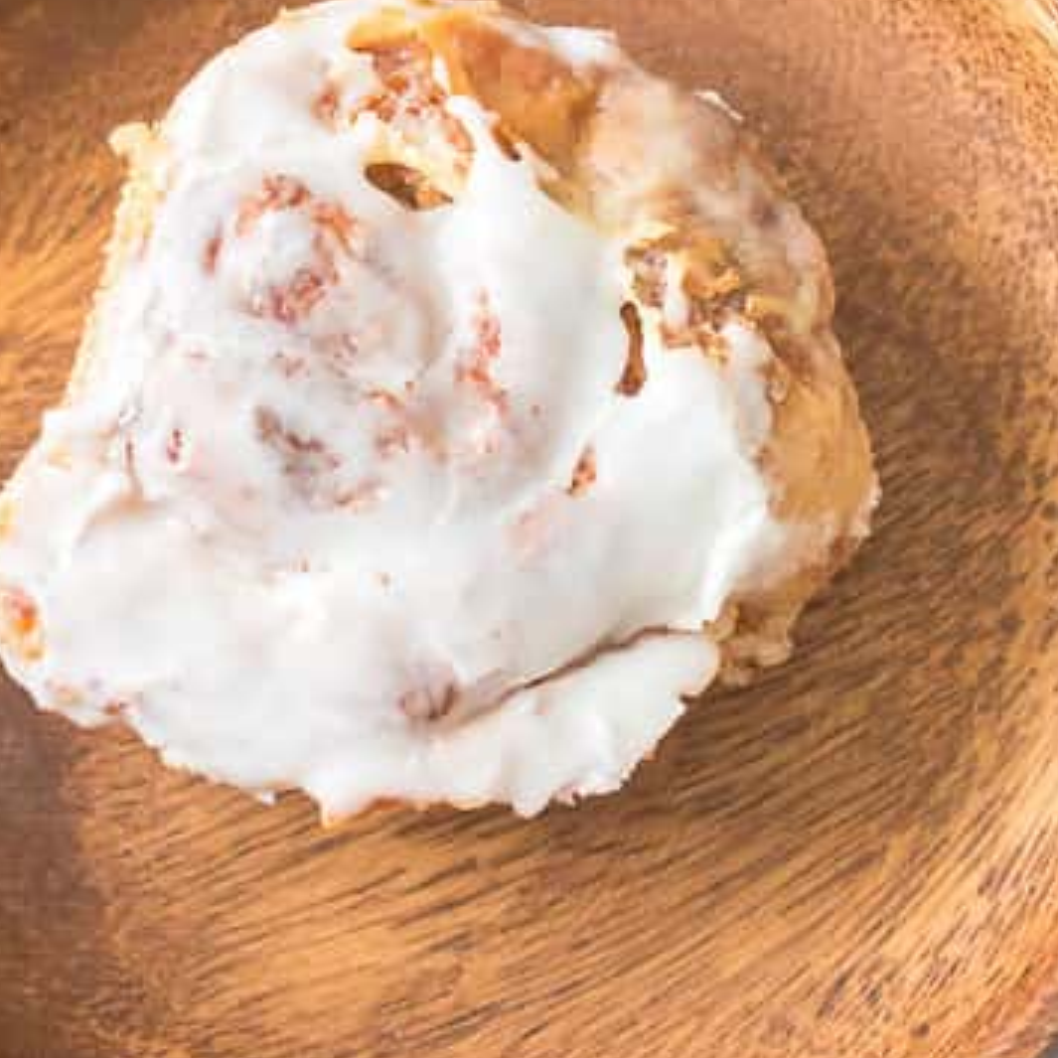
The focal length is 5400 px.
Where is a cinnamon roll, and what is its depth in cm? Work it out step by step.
Pixel: (433, 421)
Edge pixels: (22, 680), (782, 189)
Size in pixels = sqrt((782 - 22)^2 + (680 - 189)^2) = 905 px
Physical size: about 9.4 cm
Depth = focal length * physical size / size in pixels = 5400 * 9.4 / 905 = 56.1 cm
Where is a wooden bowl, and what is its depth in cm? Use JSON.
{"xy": [445, 946], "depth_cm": 58.1}
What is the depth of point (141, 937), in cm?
58.6
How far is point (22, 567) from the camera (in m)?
0.564
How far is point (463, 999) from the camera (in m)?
0.580
